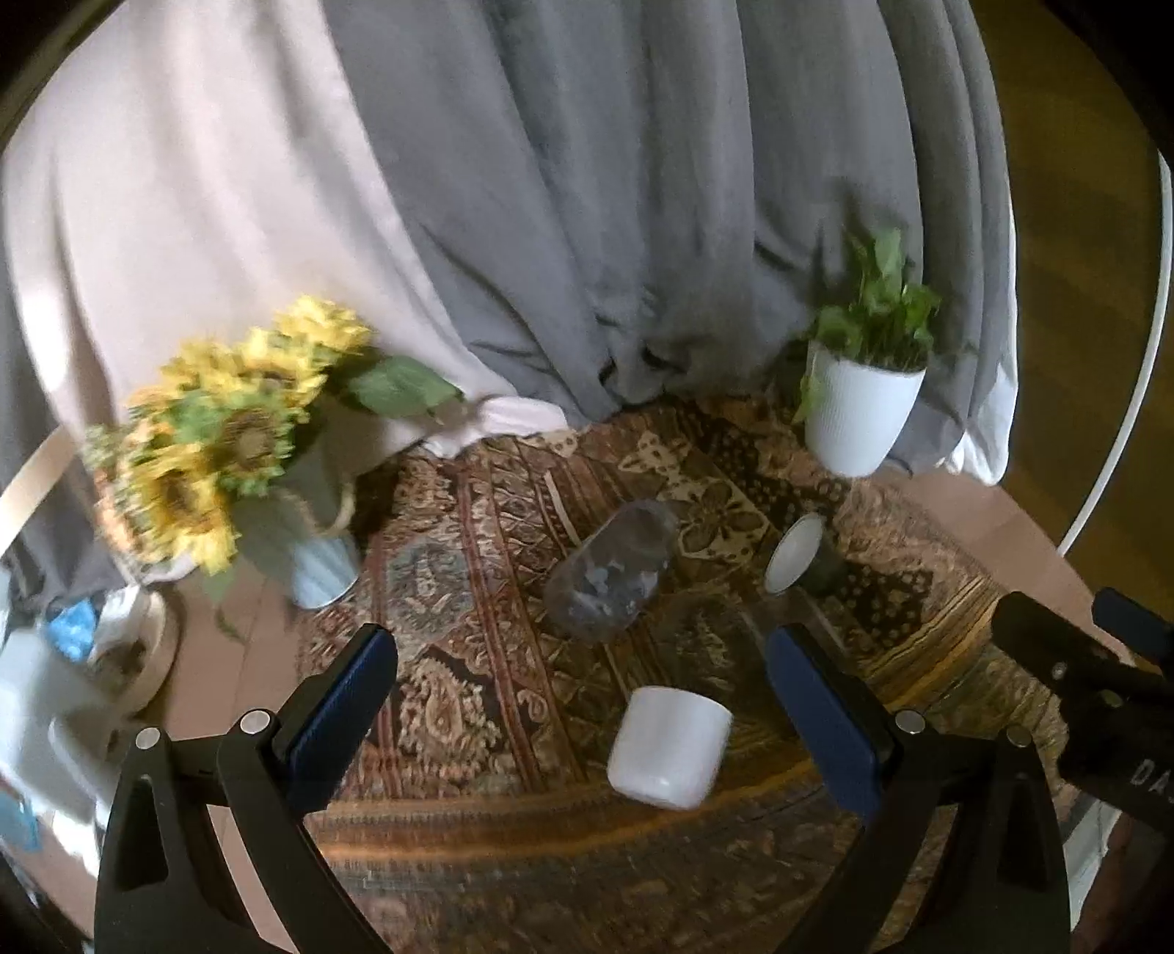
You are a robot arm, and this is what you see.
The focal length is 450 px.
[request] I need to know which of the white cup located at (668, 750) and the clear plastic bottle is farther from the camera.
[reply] the clear plastic bottle
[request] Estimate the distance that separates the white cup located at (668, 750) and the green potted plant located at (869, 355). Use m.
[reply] 0.404 m
